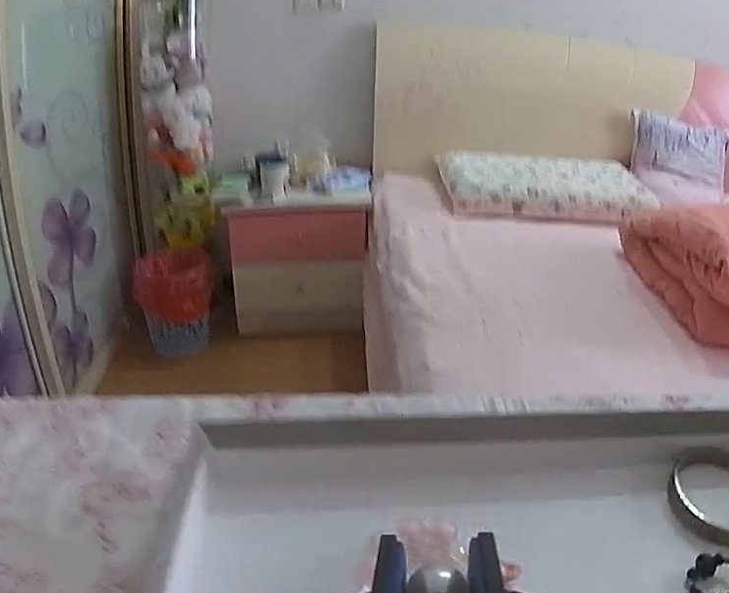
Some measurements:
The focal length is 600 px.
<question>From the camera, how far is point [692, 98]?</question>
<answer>About 195.0 centimetres.</answer>
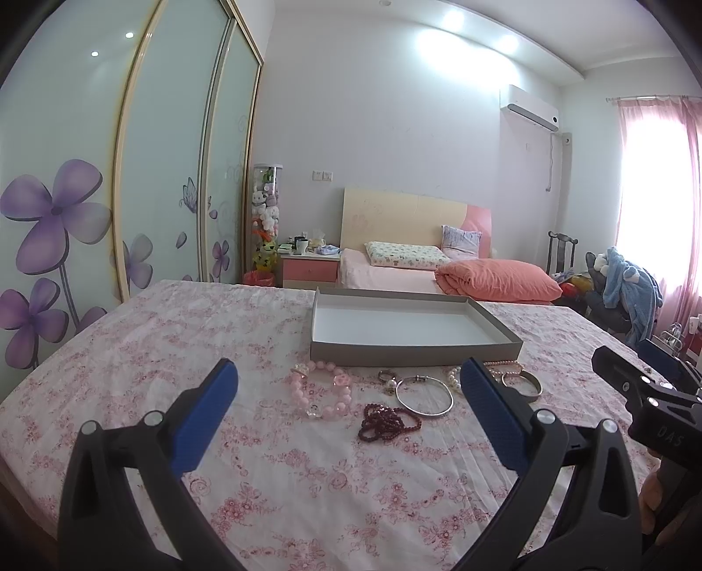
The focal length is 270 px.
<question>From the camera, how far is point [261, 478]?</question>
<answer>About 16.8 centimetres.</answer>
